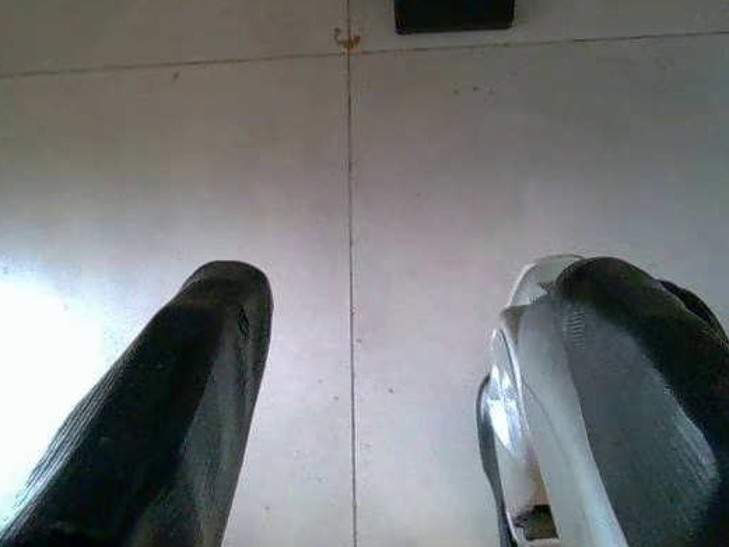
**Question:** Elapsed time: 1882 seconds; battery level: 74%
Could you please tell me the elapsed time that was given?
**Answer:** The elapsed time given was 1882 seconds.

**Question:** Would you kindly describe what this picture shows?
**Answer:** Two dark gripper fingers reach over a pale, seamed surface, with a white object beside the right finger and part of a black object at the top edge.

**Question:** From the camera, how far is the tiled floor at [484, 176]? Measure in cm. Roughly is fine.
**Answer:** 57 centimetres.

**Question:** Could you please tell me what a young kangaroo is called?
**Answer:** A young kangaroo is called a joey.

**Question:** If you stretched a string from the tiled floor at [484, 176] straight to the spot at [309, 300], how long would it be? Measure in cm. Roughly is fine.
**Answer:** 21 centimetres.

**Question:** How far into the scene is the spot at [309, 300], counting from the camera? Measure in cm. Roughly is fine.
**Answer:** 58 centimetres.

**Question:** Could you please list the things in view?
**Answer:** Two dark gripper fingers, a white object, a black object, a pale surface with seams

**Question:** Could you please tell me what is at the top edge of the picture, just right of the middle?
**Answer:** It is a black, rectangular object that is partly cut off by the edge of the picture.

